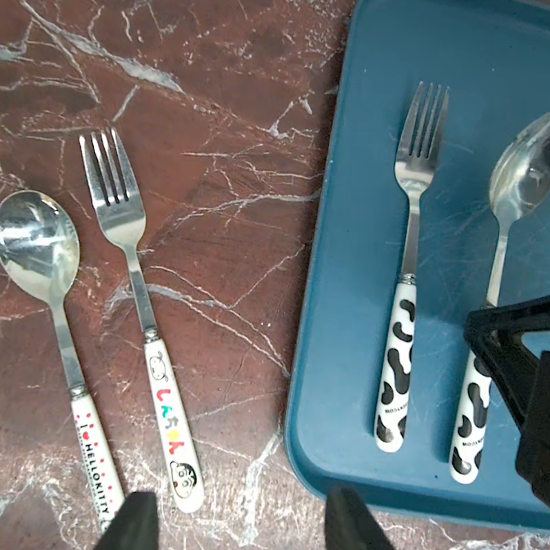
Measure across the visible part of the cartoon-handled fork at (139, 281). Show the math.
Physical size ≈ 18.3 cm
Opposite edges: (98, 131), (200, 504)
Size in pixels = √((200 - 98)² + (504 - 131)²) = 387 px
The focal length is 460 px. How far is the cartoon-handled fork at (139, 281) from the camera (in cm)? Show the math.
Distance = focal length × physical size / size in pixels = 460 × 18.3 / 387 = 21.8 cm
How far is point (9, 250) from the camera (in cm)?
21.2
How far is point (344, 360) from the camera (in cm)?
24.8
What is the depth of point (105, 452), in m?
0.22
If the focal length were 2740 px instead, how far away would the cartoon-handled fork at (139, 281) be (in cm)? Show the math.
Distance = focal length × physical size / size in pixels = 2740 × 18.3 / 387 = 129.6 cm
